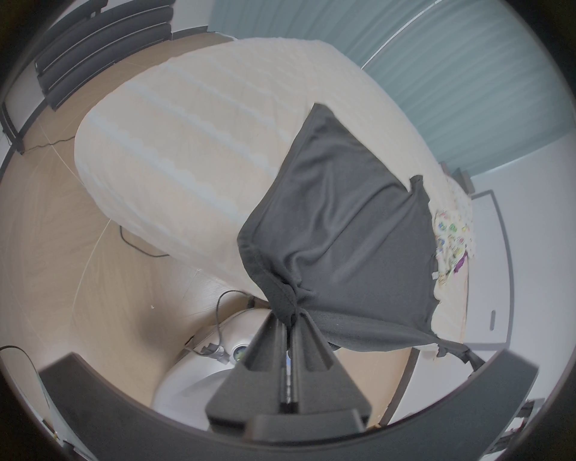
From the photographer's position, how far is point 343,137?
10.94 inches

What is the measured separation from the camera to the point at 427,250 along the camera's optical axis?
37.4 centimetres

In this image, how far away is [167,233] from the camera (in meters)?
0.164

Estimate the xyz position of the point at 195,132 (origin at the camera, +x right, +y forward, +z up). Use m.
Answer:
(-0.118, 0.162, 0.126)

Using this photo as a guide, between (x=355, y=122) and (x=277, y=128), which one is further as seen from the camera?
(x=355, y=122)

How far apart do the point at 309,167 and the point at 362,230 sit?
134 millimetres

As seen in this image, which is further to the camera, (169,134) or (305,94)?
(305,94)

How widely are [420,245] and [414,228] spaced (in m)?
0.057

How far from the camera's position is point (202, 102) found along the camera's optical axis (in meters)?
0.175

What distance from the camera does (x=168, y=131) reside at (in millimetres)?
146

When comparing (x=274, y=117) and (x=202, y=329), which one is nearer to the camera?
(x=274, y=117)

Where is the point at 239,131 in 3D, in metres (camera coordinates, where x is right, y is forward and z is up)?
(-0.066, 0.191, 0.138)

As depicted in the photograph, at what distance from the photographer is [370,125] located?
0.395 m

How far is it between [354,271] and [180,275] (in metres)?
0.546

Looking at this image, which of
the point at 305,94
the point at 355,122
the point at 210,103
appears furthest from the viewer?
the point at 355,122

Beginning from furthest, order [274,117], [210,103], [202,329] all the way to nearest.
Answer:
[202,329] > [274,117] > [210,103]

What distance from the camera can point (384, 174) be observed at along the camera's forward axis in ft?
1.064

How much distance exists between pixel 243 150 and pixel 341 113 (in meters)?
0.311

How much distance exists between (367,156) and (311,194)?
0.209 metres

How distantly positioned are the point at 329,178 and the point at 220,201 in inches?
6.57

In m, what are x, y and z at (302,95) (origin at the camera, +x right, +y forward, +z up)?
(0.034, 0.277, 0.298)

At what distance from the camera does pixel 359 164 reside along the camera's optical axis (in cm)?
28.4

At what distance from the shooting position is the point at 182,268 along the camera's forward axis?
0.482 meters
